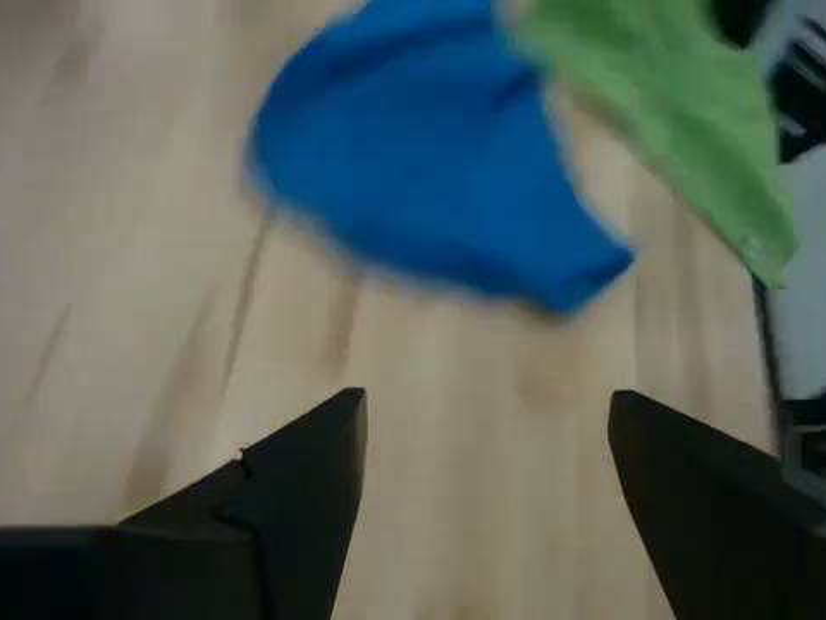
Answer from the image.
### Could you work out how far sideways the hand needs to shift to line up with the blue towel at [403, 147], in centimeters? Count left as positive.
2.9

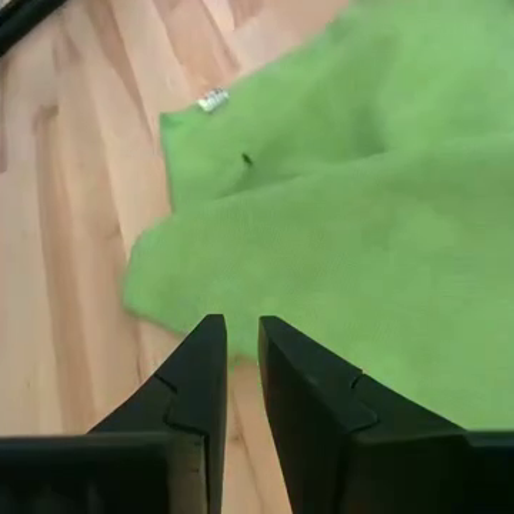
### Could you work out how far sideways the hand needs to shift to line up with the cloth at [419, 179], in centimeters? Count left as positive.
-9.5

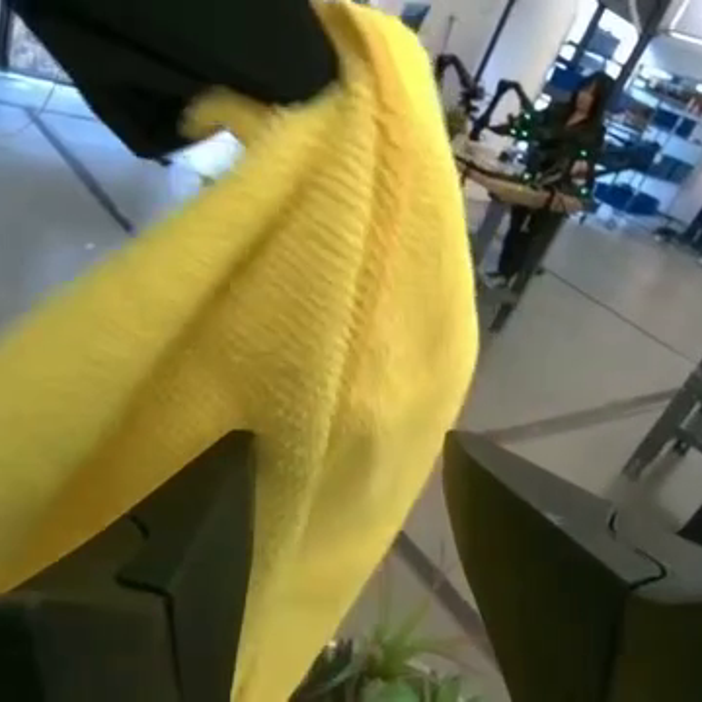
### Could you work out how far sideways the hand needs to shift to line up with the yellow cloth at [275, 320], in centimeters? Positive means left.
1.5

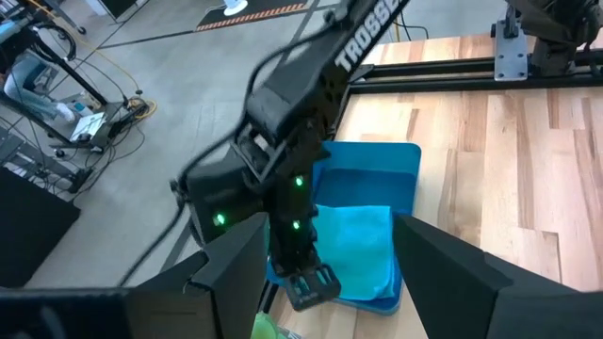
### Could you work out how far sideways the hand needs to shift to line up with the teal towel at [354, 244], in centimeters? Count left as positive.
-6.5

